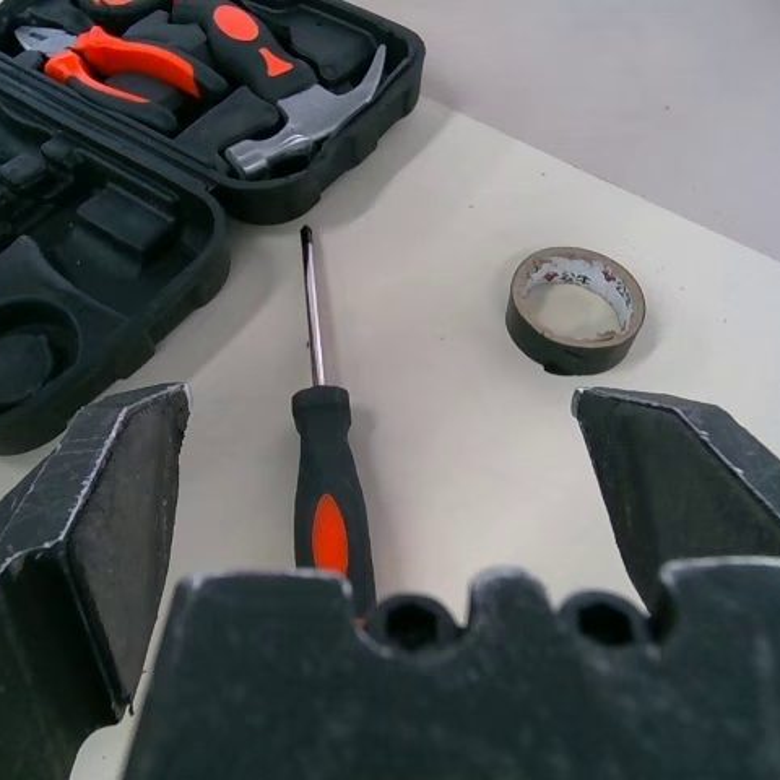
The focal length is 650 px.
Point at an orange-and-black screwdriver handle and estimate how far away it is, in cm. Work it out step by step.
Pixel: (333, 540)
Opposite edges: (294, 506), (362, 498)
Size in pixels = sqrt((362 - 294)^2 + (506 - 498)^2) = 68 px
True size ≈ 2.2 cm
Depth = focal length * true size / size in pixels = 650 * 2.2 / 68 = 21.0 cm
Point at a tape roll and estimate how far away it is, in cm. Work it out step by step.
Pixel: (567, 356)
Opposite edges: (512, 282), (633, 342)
Size in pixels = sqrt((633 - 512)^2 + (342 - 282)^2) = 135 px
True size ≈ 5.1 cm
Depth = focal length * true size / size in pixels = 650 * 5.1 / 135 = 24.6 cm
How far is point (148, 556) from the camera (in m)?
0.079
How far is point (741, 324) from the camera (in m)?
0.261
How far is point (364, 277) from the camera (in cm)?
28.6
